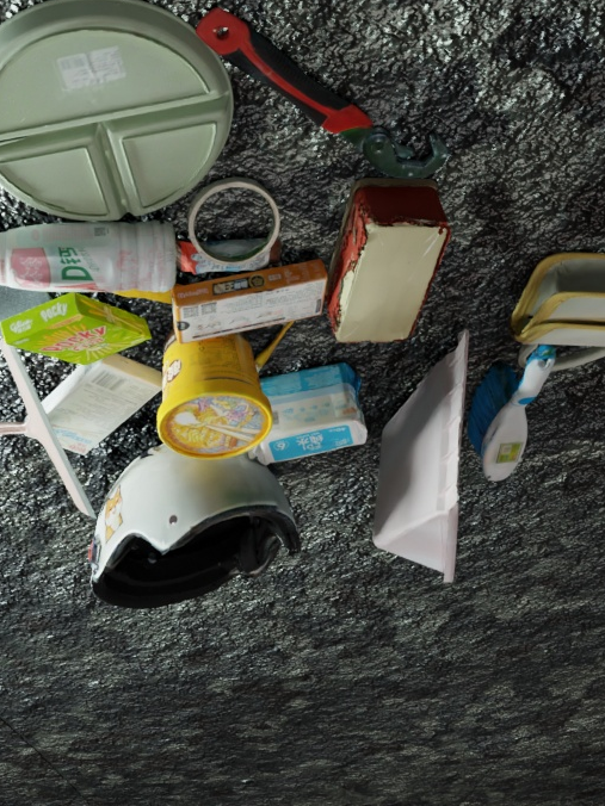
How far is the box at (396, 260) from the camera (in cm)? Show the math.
Endpoints: (409, 180), (365, 342)
Real size ≈ 16.2 cm
Size in the image = sqrt((409 - 365)^2 + (342 - 180)^2) = 168 px
Focal length ≈ 1090 px
Distance from the camera = focal length * real size / size in the image = 1090 * 16.2 / 168 = 105.1 cm
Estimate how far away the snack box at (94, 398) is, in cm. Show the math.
Endpoints: (64, 449), (157, 369)
Real size ≈ 13.8 cm
Size in the image = sqrt((157 - 64)^2 + (449 - 369)^2) = 123 px
Distance from the camera = focal length * real size / size in the image = 1090 * 13.8 / 123 = 122.3 cm
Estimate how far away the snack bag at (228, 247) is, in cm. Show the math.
Endpoints: (178, 257), (280, 255)
Real size ≈ 9.8 cm
Size in the image = sqrt((280 - 178)^2 + (257 - 255)^2) = 102 px
Distance from the camera = focal length * real size / size in the image = 1090 * 9.8 / 102 = 104.7 cm
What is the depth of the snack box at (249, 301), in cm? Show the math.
Endpoints: (173, 315), (325, 287)
Real size ≈ 15.5 cm
Size in the image = sqrt((325 - 173)^2 + (315 - 287)^2) = 155 px
Distance from the camera = focal length * real size / size in the image = 1090 * 15.5 / 155 = 109.0 cm
